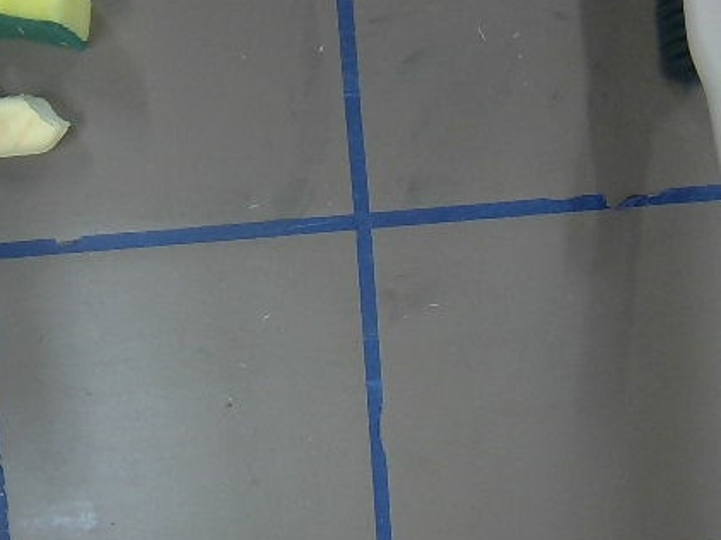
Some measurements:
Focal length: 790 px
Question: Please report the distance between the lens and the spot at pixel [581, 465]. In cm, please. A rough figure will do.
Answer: 52

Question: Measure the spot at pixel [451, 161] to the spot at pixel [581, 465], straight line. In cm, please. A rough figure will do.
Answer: 21

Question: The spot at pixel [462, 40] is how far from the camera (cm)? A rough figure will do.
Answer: 49

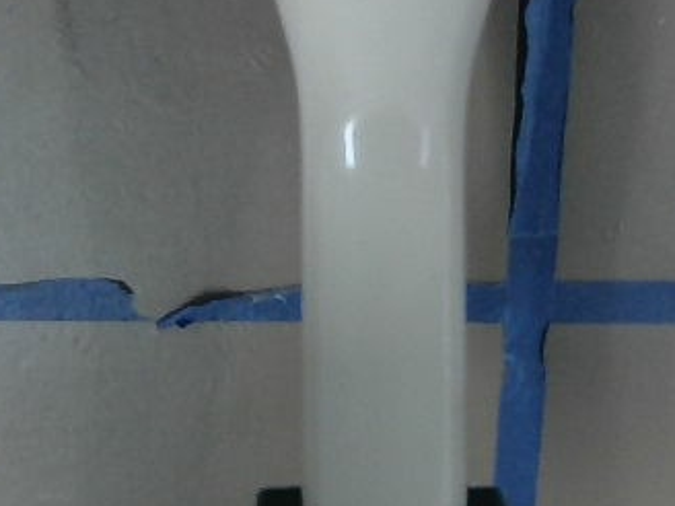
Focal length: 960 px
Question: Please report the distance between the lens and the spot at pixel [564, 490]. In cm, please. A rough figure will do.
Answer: 22

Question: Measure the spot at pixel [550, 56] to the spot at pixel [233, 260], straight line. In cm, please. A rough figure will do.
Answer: 8

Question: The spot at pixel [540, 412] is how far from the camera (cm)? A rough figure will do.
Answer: 21

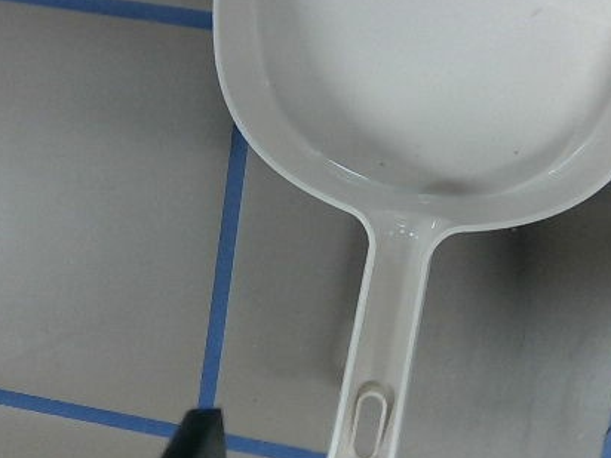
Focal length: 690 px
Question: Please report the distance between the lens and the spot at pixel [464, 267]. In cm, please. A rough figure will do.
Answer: 38

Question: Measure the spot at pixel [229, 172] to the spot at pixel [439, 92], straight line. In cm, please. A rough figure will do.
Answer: 13

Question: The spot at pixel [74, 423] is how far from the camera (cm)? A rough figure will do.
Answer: 43

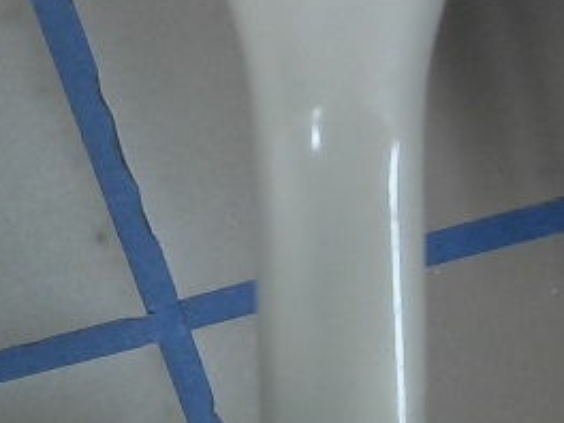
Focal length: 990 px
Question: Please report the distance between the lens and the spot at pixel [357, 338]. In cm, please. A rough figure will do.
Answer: 12

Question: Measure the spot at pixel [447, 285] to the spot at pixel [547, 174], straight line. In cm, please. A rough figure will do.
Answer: 4

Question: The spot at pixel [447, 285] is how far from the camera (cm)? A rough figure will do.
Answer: 28

